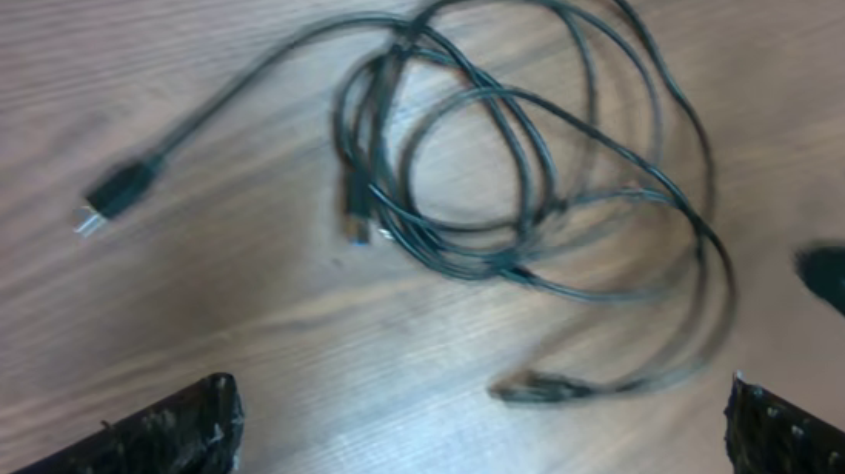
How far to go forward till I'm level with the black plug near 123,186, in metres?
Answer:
About 0.153 m.
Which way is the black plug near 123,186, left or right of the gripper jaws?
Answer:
Left.
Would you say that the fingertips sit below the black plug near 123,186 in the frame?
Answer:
Yes.
